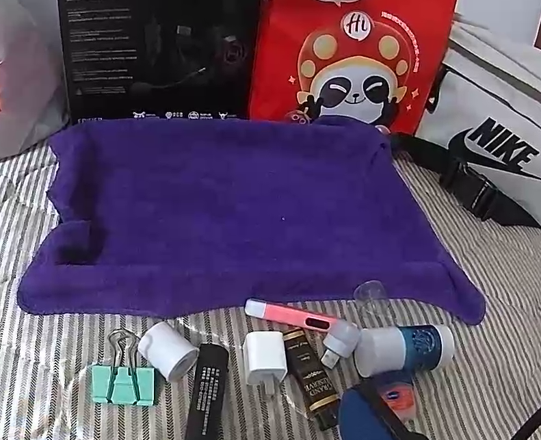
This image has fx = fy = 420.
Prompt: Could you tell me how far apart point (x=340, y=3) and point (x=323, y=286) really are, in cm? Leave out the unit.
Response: 30.0

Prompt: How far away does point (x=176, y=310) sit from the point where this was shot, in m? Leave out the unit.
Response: 0.297

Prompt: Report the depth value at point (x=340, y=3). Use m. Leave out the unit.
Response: 0.413

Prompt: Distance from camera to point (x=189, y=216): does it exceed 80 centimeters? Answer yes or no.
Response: No

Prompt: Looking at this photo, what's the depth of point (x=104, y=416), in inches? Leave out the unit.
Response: 9.2

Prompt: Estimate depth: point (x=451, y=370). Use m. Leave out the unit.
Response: 0.316

